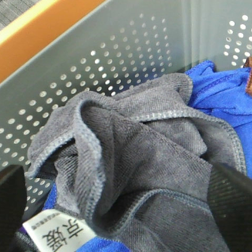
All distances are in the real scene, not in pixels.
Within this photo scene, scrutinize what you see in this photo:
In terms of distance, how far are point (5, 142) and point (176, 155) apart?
0.13 meters

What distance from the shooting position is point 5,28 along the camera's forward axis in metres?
0.15

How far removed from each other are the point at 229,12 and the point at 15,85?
0.19 m

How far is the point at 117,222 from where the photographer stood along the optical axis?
0.15 metres

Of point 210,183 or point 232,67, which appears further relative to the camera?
point 232,67

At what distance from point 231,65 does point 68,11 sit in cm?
19.1

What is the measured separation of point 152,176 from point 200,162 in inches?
1.22

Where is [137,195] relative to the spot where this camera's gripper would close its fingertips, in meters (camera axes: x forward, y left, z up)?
(0.038, -0.011, -0.016)

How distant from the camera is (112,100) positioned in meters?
0.18

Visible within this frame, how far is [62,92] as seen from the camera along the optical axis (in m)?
0.21

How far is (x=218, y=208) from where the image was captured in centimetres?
11.5

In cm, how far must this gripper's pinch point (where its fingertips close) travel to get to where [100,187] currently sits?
1.0

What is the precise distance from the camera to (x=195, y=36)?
266 mm

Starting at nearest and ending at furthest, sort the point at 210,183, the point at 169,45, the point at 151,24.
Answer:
the point at 210,183
the point at 151,24
the point at 169,45

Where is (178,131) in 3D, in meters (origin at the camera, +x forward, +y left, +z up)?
(0.183, -0.037, -0.003)

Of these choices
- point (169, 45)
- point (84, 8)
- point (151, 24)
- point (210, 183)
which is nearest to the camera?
point (210, 183)

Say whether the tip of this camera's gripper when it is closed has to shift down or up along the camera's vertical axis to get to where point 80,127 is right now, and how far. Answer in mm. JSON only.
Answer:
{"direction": "up", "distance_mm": 25}

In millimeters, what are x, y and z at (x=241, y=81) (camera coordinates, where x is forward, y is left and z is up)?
(244, -107, 41)

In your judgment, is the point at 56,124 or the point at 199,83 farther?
the point at 199,83

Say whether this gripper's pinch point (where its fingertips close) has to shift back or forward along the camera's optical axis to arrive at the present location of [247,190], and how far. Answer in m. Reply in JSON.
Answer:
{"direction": "back", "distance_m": 0.028}

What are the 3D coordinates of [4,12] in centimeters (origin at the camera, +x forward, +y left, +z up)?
(177.2, 85.4, 79.9)

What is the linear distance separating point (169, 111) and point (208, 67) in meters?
0.14

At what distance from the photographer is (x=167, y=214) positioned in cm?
16.8

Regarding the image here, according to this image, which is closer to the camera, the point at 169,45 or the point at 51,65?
the point at 51,65

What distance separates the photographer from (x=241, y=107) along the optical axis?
0.22 metres

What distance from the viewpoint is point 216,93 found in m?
0.24

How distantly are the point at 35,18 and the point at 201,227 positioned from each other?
0.17 m
